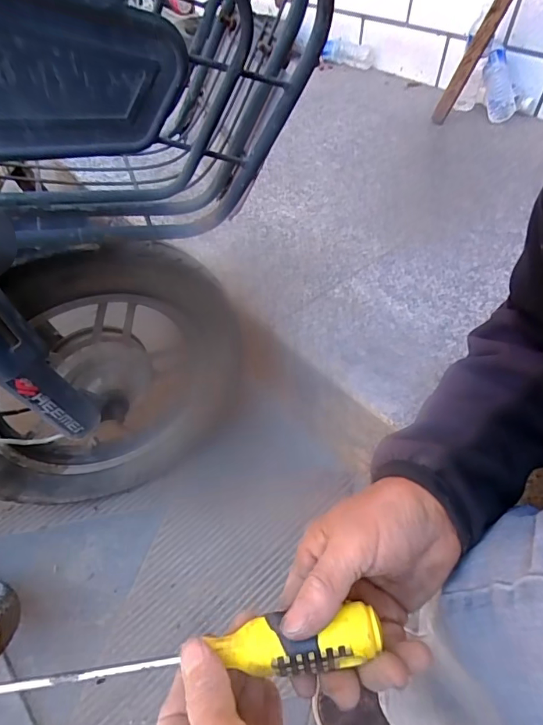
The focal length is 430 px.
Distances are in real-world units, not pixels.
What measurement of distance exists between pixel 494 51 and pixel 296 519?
115.0cm

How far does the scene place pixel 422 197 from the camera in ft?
2.812

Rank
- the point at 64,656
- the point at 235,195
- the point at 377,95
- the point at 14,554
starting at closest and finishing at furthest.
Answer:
the point at 235,195, the point at 64,656, the point at 14,554, the point at 377,95

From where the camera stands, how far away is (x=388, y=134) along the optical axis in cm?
106.1

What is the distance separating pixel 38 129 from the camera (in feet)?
0.758

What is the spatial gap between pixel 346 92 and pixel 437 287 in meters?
0.834

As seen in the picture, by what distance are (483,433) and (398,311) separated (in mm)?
398

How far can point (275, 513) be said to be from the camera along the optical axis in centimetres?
62.9

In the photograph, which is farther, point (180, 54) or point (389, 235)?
point (389, 235)

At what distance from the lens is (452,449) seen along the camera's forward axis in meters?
0.264

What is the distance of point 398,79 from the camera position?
127.0 centimetres

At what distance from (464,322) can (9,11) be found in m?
0.605

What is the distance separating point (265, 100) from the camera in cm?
30.3

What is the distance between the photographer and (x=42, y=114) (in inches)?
8.91

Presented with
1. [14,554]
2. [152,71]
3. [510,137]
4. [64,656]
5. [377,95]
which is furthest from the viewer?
[377,95]

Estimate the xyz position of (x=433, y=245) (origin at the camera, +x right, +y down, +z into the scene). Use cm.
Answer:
(28.4, -20.5, 75.6)

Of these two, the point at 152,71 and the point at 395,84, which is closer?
the point at 152,71

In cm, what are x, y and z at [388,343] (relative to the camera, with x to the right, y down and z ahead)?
(16.4, -2.7, 60.8)

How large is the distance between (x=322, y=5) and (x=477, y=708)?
16.28 inches

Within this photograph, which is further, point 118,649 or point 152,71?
point 118,649

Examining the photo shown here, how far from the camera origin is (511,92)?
1.059 m

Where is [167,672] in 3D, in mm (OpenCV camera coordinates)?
(-120, 357, 497)

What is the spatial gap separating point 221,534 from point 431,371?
36.7 cm
